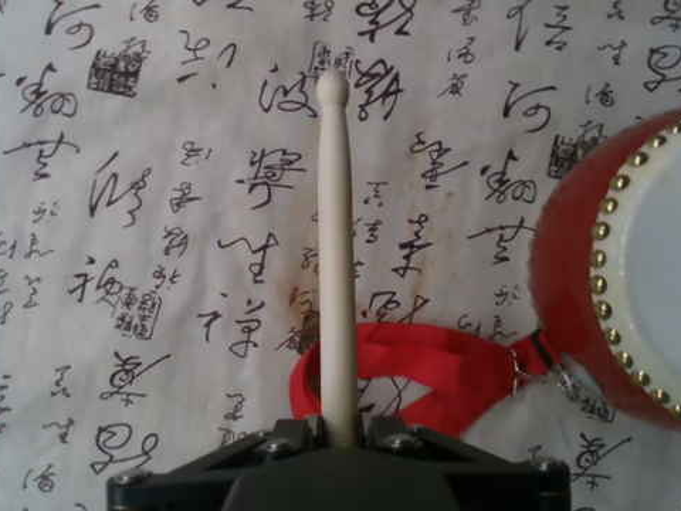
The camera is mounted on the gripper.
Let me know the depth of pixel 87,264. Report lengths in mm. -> about 415 millimetres
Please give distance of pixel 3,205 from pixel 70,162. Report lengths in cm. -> about 5.0 centimetres
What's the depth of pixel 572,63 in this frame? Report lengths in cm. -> about 42.6 centimetres
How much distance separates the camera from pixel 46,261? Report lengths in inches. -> about 16.3 inches
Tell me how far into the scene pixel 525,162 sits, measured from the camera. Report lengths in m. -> about 0.425 metres
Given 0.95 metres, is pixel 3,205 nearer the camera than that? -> yep
